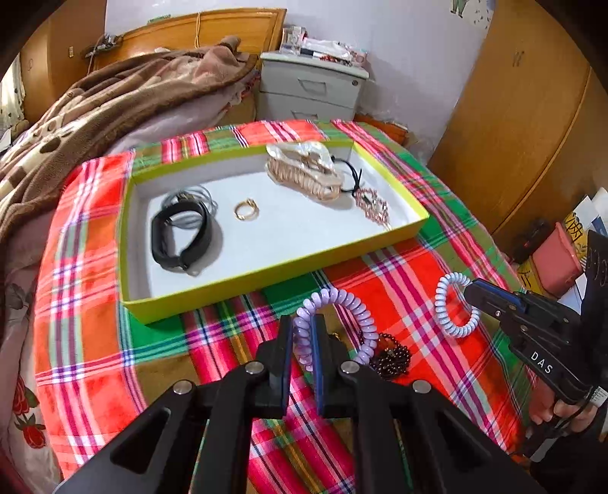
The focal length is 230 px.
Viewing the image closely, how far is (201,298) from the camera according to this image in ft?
0.476

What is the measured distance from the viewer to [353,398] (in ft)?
0.213

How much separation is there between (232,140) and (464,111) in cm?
132.4

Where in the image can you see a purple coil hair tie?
(353, 304)

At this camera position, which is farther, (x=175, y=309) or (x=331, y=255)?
(x=331, y=255)

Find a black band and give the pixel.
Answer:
[178,236]

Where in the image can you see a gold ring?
[246,210]

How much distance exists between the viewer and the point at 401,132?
1.005 metres

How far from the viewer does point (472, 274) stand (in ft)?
0.755

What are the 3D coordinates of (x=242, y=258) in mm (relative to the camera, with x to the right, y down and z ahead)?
(-47, -2, 186)

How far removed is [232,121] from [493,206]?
1.077m

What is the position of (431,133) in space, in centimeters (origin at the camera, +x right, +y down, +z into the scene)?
(80.7, -78.6, 112.0)

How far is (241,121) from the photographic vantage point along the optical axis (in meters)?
0.755

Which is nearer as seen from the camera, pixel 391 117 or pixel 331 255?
pixel 331 255

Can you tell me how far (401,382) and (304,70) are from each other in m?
0.933

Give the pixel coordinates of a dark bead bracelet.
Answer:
[391,355]

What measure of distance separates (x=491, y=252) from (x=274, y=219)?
0.315 metres

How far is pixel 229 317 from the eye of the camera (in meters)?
0.158

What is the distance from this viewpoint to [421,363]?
0.160 metres

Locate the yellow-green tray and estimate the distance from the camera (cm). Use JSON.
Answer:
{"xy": [243, 283], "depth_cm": 15.2}

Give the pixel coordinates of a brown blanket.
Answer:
[95,106]

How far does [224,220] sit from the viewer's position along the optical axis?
8.10 inches

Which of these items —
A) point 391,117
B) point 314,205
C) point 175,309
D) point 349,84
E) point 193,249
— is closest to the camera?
point 175,309
